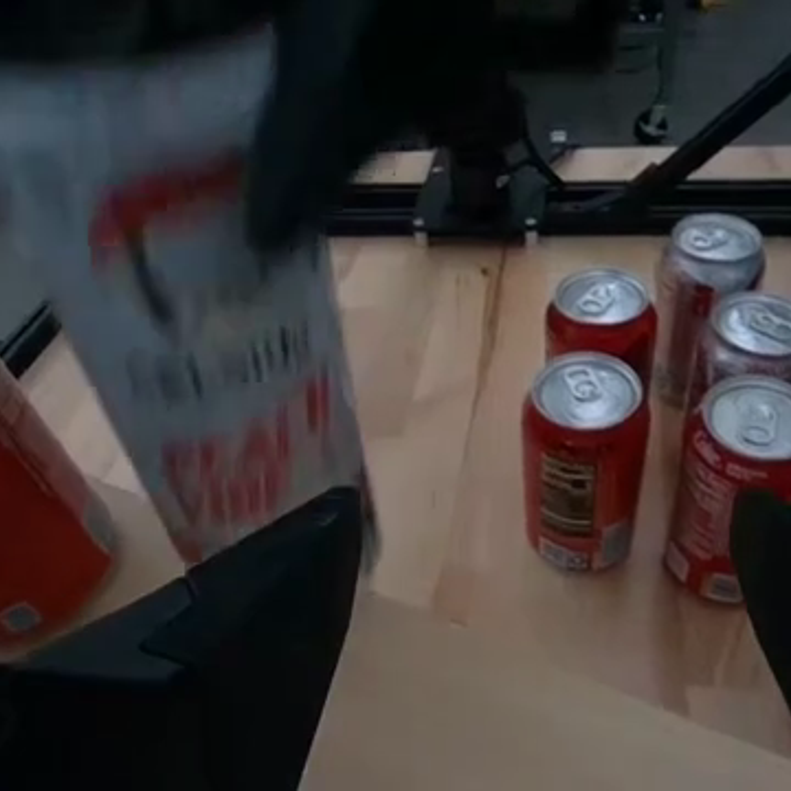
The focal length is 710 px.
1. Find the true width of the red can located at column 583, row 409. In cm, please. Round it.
6cm.
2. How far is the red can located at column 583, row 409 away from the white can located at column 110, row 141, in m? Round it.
0.26m.
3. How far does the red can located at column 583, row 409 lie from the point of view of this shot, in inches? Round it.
14in.
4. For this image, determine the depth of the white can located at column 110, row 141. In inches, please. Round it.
4in.
